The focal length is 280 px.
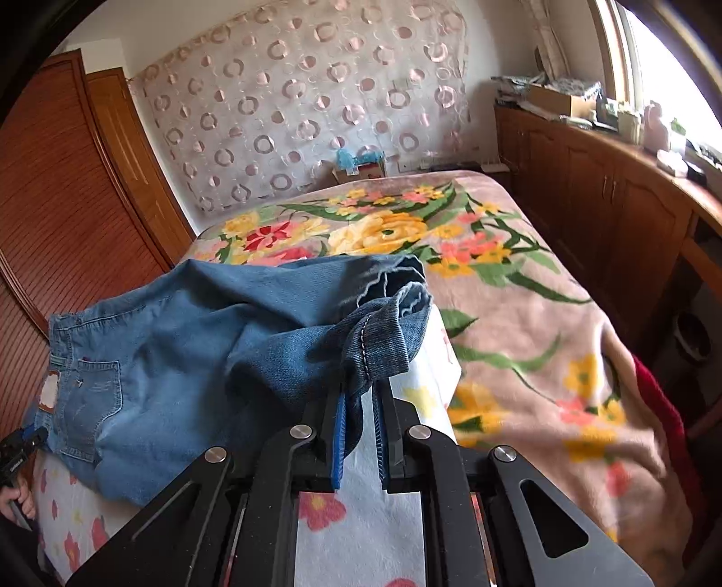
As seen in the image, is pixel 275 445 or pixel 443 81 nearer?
pixel 275 445

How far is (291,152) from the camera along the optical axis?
5.297 ft

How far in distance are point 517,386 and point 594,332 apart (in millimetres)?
180

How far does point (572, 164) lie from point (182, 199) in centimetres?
250.6

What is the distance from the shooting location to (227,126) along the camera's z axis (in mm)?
1435

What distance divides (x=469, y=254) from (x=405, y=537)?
58.9cm

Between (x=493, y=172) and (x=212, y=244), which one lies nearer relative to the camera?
(x=212, y=244)

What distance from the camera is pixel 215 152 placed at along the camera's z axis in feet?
5.082

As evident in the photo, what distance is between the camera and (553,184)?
3.590 ft

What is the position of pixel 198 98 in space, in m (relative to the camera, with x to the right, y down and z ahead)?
(-1.070, -1.383, 1.248)

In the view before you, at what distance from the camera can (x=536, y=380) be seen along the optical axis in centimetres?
30.9

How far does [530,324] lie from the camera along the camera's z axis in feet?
1.268

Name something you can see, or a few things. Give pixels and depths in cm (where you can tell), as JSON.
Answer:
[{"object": "jeans", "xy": [190, 352]}, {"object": "floral blanket", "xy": [519, 289], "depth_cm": 45.5}]

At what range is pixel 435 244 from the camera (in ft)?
2.218

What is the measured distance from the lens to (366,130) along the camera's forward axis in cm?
152.9

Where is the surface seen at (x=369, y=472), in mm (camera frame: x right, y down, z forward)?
(6, 92, 137)

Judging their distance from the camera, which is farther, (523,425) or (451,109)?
(451,109)

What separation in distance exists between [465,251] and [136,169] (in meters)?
2.084
